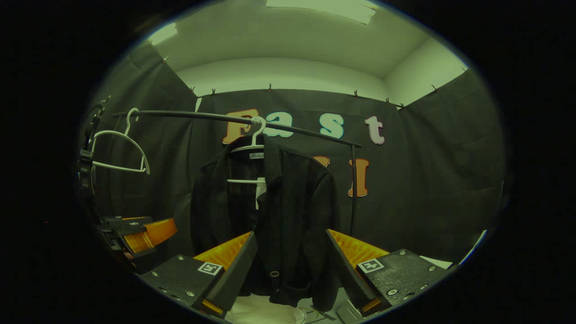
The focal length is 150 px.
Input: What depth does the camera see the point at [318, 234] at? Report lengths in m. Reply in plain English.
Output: Looks like 0.280 meters.
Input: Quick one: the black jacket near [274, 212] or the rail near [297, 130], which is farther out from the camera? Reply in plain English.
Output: The rail is further.
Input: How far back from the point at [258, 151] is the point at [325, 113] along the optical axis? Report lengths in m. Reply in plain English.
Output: The gap is 0.726 meters.
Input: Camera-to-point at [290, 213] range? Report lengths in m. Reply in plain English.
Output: About 0.301 meters.
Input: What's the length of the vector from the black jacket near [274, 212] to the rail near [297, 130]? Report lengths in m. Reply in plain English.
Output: 0.287 meters
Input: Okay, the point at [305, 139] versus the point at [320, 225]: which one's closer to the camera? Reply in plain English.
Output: Closer: the point at [320, 225]
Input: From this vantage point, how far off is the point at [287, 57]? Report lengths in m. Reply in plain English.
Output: Approximately 1.698 meters.
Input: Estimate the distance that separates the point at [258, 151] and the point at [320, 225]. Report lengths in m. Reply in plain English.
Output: About 0.255 meters apart.
